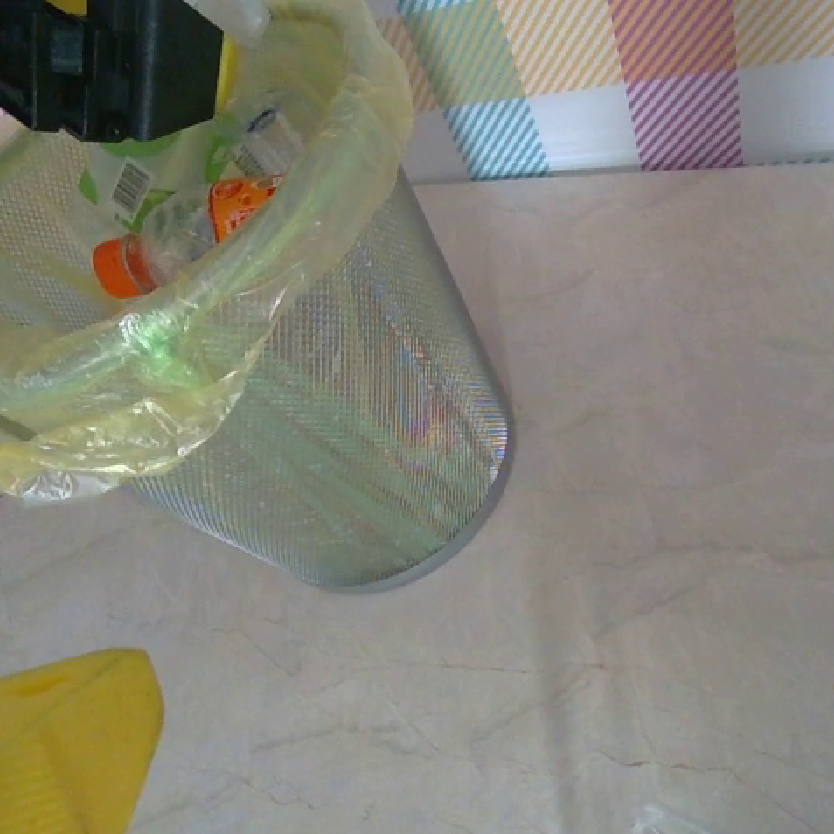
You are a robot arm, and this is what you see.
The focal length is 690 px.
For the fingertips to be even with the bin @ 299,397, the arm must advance 20.7 cm.
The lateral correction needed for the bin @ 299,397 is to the left.
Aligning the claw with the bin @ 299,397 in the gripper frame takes 8.5 cm left and 5.1 cm down.
